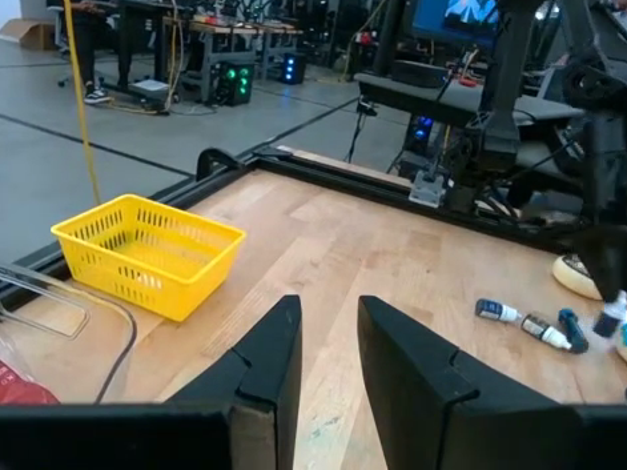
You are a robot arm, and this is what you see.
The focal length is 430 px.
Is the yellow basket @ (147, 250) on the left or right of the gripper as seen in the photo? left
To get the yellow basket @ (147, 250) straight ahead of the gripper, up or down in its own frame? down
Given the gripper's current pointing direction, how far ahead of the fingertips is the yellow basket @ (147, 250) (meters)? 0.349 meters
